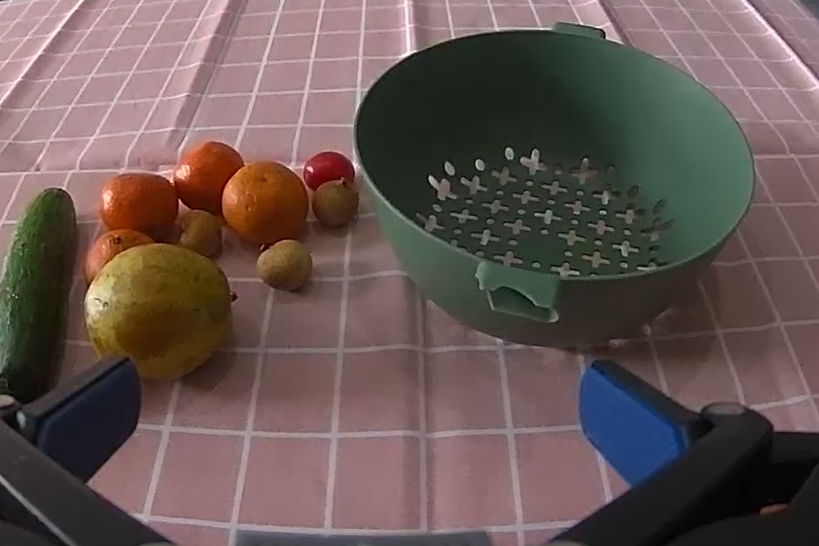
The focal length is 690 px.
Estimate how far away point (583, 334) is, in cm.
27.7
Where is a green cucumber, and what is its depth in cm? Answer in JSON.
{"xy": [35, 280], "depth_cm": 32.6}
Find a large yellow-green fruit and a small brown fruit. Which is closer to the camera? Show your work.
Large yellow-green fruit: pixel (156, 309), depth ≈ 28.1 cm
Small brown fruit: pixel (283, 264), depth ≈ 34.3 cm
Depths: 28.1 < 34.3
Closer: large yellow-green fruit
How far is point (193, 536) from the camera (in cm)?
25.5
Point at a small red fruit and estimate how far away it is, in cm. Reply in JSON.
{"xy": [329, 165], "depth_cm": 39.8}
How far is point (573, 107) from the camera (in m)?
0.40
